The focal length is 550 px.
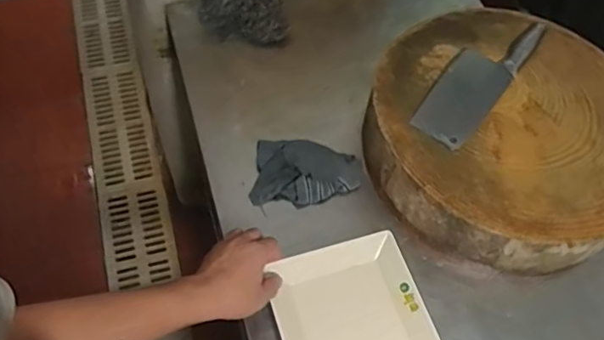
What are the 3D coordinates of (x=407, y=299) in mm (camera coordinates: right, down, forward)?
(138, 169, 718)

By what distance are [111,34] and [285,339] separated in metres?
1.972

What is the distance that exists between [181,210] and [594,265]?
1.286m

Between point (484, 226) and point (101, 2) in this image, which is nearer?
point (484, 226)

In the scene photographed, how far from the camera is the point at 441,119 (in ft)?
2.586

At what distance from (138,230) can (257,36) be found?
1031 millimetres

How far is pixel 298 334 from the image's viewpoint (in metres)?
0.697

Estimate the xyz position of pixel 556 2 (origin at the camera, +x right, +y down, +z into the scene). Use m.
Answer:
(0.960, -0.634, 2.086)

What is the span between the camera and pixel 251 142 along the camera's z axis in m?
0.869

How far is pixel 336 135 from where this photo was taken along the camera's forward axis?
35.83 inches

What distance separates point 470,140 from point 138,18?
0.710 metres

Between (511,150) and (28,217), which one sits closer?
(511,150)

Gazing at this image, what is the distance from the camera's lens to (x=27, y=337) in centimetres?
50.3

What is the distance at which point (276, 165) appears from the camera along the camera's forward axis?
0.836 metres

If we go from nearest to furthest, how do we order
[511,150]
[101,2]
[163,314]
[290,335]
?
[163,314]
[290,335]
[511,150]
[101,2]

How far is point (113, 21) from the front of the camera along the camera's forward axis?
233.8cm

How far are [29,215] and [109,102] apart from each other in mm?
519

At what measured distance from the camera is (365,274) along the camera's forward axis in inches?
29.09

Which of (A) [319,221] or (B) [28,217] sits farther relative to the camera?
(B) [28,217]

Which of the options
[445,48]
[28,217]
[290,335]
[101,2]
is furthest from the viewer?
[101,2]

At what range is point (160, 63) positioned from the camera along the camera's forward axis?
47.27 inches

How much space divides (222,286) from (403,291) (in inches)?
10.06

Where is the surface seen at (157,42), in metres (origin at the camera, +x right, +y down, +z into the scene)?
(-0.294, -0.261, 1.123)
